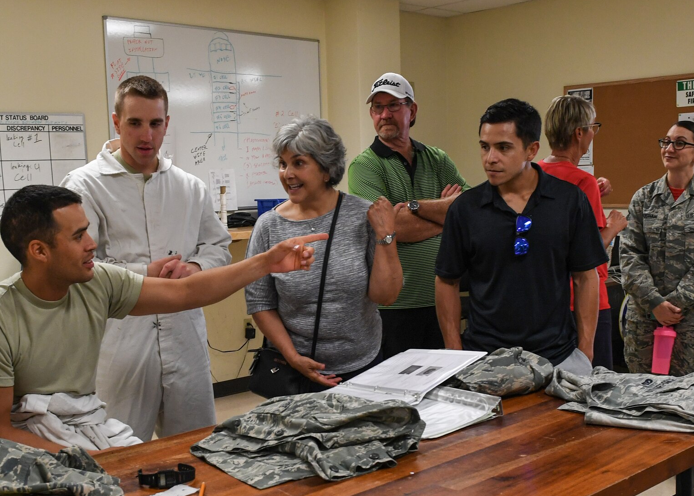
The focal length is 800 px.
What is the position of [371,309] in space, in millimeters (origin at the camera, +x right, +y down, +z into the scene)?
(76, 193, 2486)

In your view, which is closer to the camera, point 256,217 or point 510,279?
point 510,279

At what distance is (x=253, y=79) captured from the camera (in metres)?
5.36

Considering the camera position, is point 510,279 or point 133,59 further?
point 133,59

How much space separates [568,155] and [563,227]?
33.6 inches

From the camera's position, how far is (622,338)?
16.7 feet

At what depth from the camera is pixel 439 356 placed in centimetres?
219

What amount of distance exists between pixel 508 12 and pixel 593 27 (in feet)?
2.56

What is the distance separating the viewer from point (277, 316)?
242cm

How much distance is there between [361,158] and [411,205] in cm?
30

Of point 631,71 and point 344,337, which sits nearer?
point 344,337

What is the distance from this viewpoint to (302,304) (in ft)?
7.82

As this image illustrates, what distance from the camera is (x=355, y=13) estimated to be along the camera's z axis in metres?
5.54

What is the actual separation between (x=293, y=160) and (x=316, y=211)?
177 mm

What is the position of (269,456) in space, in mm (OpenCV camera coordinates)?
(-155, 419, 1589)

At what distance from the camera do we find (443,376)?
2.00 m

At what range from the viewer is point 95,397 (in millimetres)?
1930

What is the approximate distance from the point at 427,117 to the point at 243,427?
5295 mm

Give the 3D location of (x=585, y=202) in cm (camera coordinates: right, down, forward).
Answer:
(73, -14, 244)

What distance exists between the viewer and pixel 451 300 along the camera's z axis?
8.31ft

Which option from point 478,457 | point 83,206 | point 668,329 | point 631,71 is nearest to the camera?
point 478,457

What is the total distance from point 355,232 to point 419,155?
70 cm

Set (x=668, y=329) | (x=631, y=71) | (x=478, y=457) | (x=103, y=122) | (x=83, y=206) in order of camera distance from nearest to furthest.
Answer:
1. (x=478, y=457)
2. (x=83, y=206)
3. (x=668, y=329)
4. (x=103, y=122)
5. (x=631, y=71)
